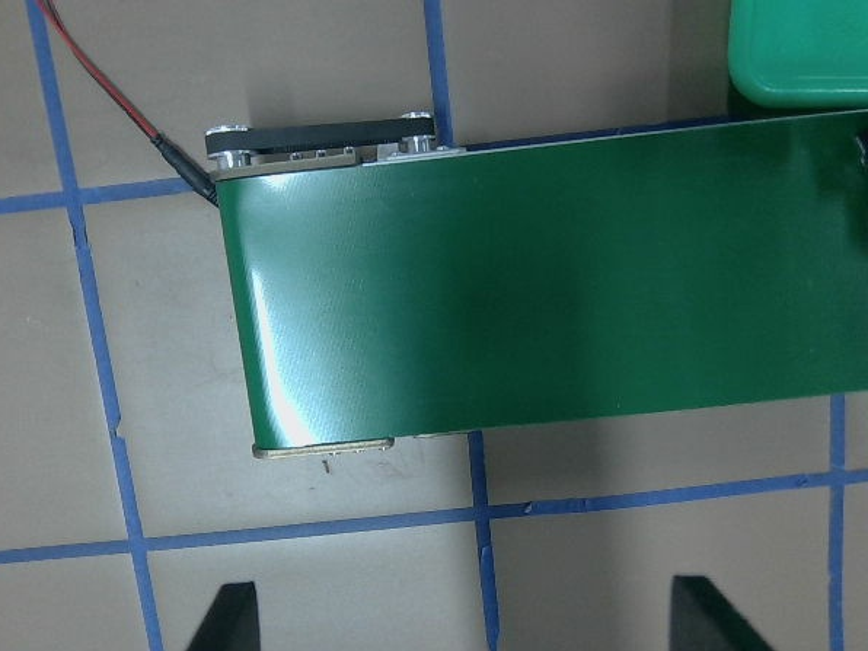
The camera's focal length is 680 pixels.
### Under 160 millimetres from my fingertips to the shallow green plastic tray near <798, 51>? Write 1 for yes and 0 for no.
0

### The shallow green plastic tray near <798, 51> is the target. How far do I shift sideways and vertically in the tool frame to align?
221 millimetres to the right / 209 millimetres up

